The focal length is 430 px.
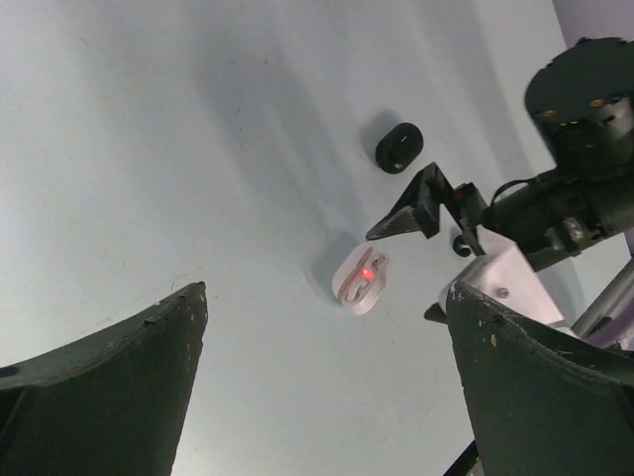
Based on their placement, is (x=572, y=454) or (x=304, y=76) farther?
(x=304, y=76)

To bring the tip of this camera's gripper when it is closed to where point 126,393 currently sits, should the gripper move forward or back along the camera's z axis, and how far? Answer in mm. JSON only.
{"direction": "back", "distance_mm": 57}

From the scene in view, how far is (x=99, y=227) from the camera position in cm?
30.1

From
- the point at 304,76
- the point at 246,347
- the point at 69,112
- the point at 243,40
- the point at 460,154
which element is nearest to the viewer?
the point at 69,112

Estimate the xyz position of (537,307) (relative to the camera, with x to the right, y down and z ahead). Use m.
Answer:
(0.117, 0.037, 0.221)

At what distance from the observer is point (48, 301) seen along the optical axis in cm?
28.0

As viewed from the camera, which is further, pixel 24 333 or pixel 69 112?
pixel 69 112

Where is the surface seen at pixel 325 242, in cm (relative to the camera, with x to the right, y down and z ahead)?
(0.8, 0.4, 39.9)

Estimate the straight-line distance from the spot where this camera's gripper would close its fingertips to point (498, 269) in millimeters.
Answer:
116

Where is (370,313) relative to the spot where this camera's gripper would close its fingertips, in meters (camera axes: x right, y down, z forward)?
(0.050, 0.055, 0.269)

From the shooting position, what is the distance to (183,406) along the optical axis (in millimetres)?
127

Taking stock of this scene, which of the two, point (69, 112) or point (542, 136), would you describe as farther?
point (69, 112)

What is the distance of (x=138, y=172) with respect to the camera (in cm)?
31.9

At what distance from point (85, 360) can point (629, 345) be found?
2.793 ft

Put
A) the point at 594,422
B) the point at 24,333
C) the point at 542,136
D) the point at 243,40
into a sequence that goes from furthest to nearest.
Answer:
the point at 243,40 > the point at 24,333 > the point at 542,136 > the point at 594,422

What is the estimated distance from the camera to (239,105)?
368 millimetres

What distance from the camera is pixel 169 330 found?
0.378 ft

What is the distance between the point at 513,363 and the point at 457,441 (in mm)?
436

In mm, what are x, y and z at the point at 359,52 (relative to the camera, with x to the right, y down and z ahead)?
(45, -196, 448)

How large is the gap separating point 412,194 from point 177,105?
0.655 ft

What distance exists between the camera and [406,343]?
440mm

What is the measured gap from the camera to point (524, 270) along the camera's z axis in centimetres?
22.0

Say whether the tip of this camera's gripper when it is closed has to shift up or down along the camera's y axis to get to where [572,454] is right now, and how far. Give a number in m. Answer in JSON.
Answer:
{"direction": "down", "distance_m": 0.017}

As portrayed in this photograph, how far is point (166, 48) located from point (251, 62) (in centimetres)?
7.2

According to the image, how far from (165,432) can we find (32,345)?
0.214m

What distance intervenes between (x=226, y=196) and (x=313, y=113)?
124 millimetres

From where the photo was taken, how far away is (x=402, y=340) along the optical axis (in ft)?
1.433
